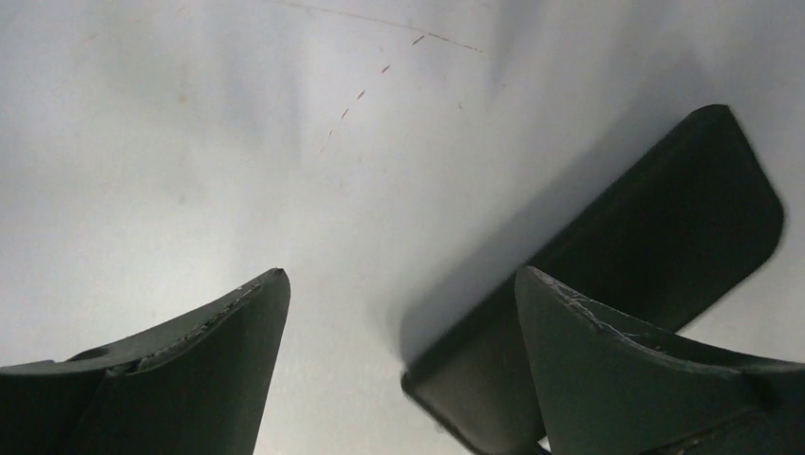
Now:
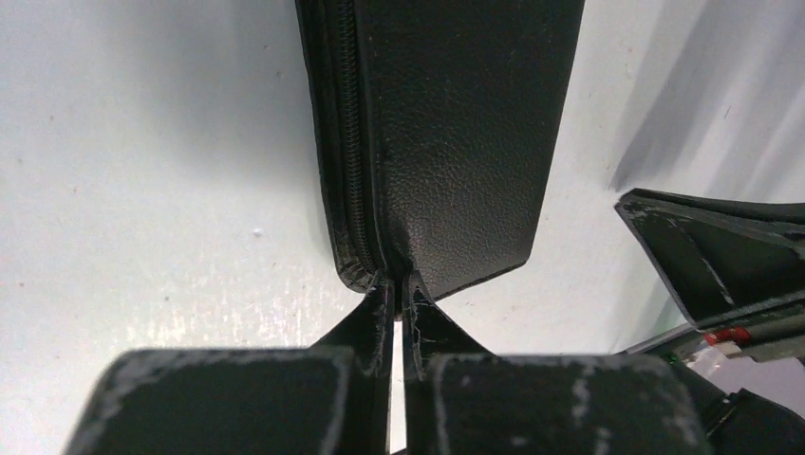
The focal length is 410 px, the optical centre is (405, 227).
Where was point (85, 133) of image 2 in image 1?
[388, 250]
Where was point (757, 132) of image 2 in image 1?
out of view
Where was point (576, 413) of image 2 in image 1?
on the gripper
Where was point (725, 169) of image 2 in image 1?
out of view
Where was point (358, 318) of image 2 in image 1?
on the gripper
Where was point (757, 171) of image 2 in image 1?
out of view
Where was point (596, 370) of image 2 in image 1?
on the gripper
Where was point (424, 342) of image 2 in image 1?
on the gripper
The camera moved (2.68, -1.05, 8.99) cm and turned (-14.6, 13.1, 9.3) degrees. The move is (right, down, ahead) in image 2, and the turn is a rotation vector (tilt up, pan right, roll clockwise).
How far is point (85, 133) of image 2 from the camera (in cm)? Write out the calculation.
Same point in image 1: (388, 250)
Lens distortion: small
With the camera's turn undone = (388, 250) rotated by (14.6, -13.1, -9.3) degrees = (286, 154)
Disparity in x = 286 - 85 = 201 px
Pixels from centre = 286 - 405 = -119 px
Depth = (focal length * move right - pixels from centre * move ahead) / disparity = (410 * 2.68 - (-119) * 8.99) / 201 = (1098.8 - (-1069.81)) / 201 = 2168.61 / 201 = 10.8 cm
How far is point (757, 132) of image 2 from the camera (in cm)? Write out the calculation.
Same point in image 1: out of view, so can't triangulate
Estimated depth ~ 32.5 cm
